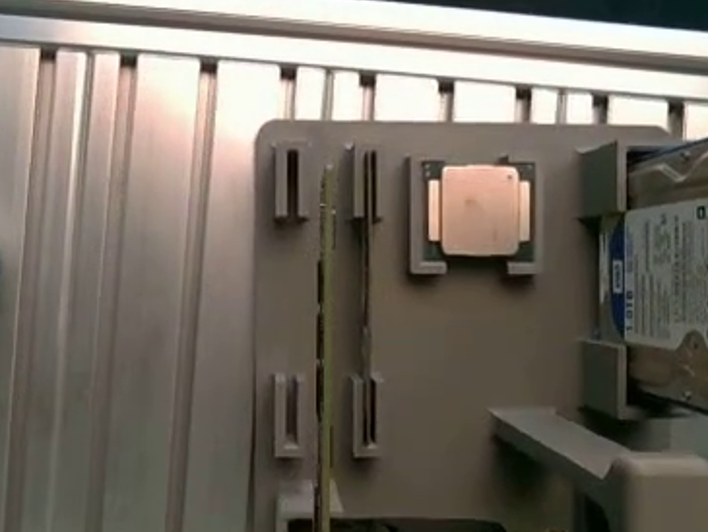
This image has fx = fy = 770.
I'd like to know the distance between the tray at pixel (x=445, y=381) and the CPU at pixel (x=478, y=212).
~8.3 cm
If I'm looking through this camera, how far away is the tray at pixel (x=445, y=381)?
~37.8 cm
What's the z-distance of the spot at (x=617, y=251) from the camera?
~36.3 cm
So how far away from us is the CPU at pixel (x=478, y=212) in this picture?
~36.8 cm
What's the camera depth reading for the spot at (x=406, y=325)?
~37.6 cm
